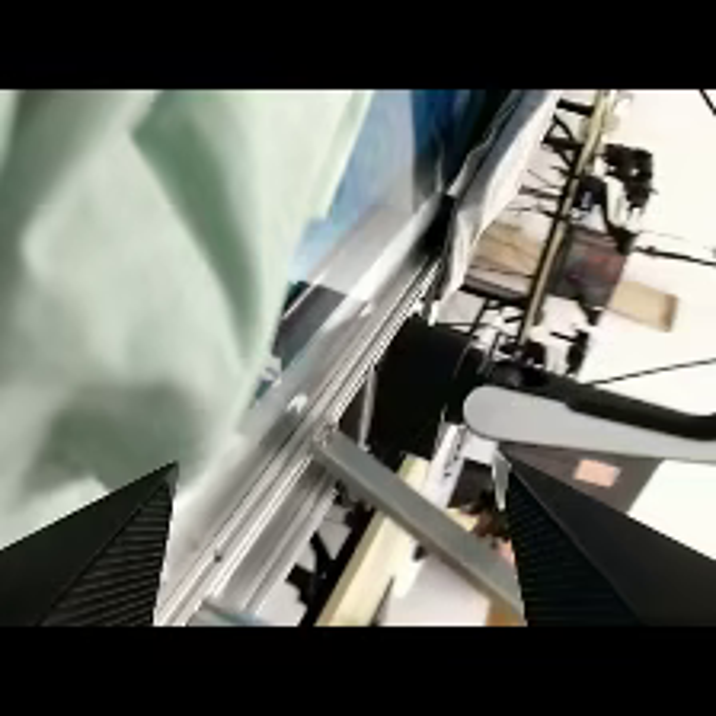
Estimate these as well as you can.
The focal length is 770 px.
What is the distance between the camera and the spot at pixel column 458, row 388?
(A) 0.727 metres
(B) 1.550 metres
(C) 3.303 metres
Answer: A
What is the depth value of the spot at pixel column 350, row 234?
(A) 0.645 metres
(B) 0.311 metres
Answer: A
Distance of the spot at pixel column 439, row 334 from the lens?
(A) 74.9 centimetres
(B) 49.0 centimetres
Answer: A
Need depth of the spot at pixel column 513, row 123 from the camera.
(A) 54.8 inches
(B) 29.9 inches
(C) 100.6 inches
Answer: B
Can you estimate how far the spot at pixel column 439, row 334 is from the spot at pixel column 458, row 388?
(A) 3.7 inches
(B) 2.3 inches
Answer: B
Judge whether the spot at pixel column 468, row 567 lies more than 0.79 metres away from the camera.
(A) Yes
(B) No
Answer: B
